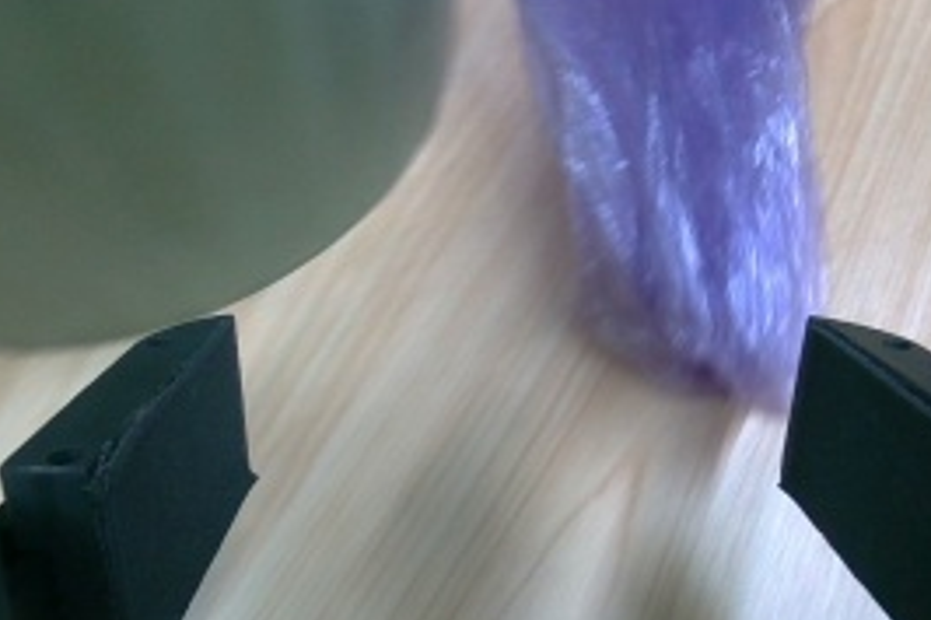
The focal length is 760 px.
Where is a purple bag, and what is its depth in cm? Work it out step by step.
Location: (663, 12)
Endpoints: (568, 171), (813, 171)
Size in pixels = 813 - 568 = 245 px
Real size ≈ 4.8 cm
Depth = focal length · real size / size in pixels = 760 · 4.8 / 245 = 14.9 cm
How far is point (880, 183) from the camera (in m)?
0.16
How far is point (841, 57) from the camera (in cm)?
18.1
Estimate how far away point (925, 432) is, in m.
0.07
